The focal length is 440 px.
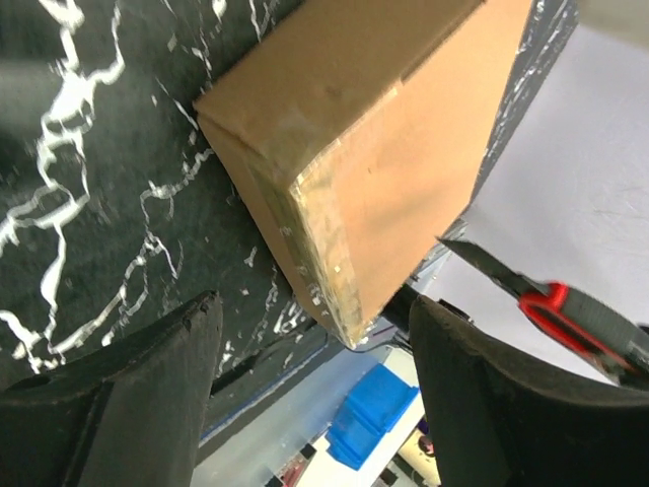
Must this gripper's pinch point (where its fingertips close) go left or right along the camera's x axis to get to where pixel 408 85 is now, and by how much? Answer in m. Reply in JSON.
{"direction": "right", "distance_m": 0.037}

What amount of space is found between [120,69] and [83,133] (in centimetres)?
2.6

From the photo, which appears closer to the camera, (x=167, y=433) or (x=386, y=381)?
(x=167, y=433)

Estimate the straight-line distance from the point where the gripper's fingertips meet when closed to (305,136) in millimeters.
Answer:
60

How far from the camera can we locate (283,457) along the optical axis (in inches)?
32.18

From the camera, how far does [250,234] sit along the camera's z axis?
276 mm

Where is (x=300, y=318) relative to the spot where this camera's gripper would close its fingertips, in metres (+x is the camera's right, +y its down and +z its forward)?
(-0.020, 0.056, 0.291)

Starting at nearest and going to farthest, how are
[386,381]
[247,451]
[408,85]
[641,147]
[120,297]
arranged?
[408,85] < [120,297] < [247,451] < [641,147] < [386,381]

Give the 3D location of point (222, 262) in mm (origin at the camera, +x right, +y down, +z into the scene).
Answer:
(-63, 12, 269)

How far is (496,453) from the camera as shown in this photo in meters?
0.074

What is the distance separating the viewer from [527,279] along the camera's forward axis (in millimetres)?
192

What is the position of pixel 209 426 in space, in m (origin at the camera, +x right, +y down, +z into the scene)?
(-0.110, 0.175, 0.414)

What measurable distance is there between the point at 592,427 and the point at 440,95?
0.187 m

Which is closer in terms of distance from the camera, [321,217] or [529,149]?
[321,217]

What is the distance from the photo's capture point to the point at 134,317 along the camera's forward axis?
0.232 metres

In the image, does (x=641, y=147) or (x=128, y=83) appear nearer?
(x=128, y=83)

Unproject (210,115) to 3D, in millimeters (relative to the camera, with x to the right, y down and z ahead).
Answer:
(-45, -51, 174)

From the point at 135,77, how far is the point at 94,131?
24 millimetres

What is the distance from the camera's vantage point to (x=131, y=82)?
0.506ft

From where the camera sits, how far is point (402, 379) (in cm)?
103.1

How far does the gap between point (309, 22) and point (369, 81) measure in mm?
43

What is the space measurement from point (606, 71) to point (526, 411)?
0.758 m

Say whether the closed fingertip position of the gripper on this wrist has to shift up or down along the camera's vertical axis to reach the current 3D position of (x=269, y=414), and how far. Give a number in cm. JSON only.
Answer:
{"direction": "down", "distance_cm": 19.9}

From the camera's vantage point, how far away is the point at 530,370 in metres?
0.081

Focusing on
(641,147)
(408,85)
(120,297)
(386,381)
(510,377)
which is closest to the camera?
(510,377)

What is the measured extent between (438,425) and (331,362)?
561mm

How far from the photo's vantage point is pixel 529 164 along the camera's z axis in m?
0.753
